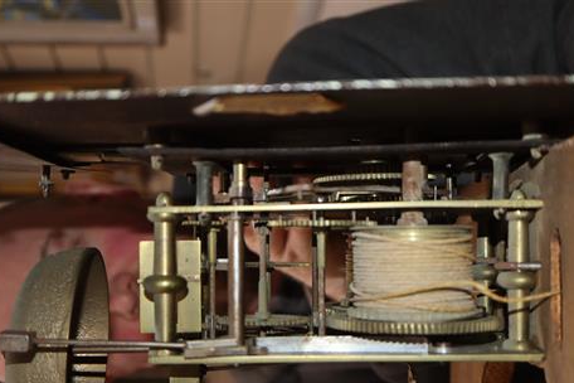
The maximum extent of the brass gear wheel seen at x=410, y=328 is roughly 7.1 centimetres.
